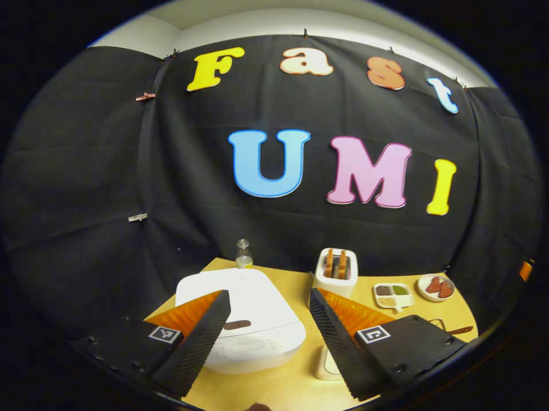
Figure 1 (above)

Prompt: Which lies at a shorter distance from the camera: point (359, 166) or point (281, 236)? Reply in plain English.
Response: That's point (359, 166).

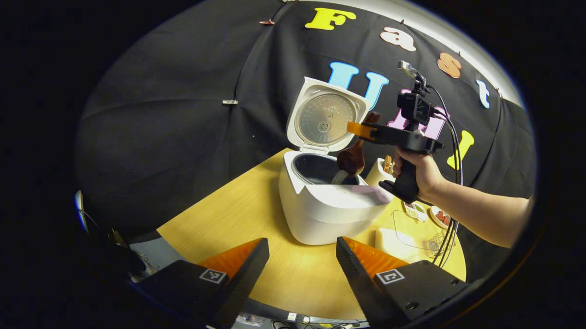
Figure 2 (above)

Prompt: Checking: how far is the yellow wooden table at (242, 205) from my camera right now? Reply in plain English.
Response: It's 42cm away.

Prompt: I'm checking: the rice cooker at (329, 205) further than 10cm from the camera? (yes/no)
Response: yes

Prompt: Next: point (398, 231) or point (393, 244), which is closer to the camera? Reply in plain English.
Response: It's point (393, 244).

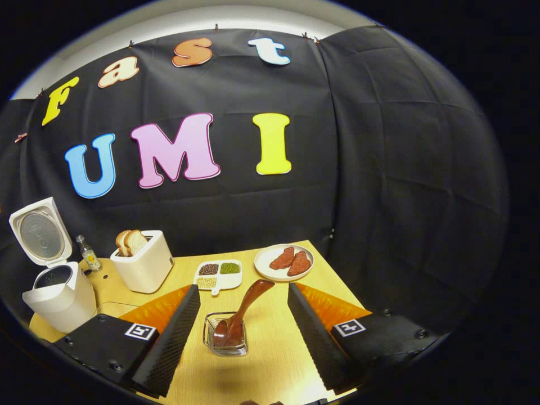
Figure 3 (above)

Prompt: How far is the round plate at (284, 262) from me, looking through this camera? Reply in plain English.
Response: Depth: 55cm.

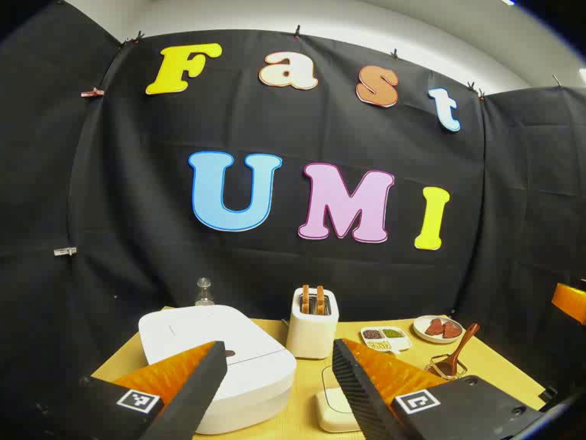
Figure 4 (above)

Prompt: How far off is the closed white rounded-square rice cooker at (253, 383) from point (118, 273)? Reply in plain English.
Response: Just about 79cm.

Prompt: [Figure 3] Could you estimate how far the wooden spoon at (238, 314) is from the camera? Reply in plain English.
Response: Depth: 25cm.

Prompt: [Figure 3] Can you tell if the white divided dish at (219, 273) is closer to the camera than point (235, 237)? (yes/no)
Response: yes

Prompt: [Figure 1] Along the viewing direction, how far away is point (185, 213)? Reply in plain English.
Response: 81cm from the camera.

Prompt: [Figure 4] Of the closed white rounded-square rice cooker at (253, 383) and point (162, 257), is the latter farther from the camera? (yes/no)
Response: yes

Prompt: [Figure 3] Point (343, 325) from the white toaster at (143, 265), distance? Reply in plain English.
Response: That's roughly 53cm.

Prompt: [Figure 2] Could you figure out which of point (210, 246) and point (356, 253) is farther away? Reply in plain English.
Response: Point (210, 246) is further.

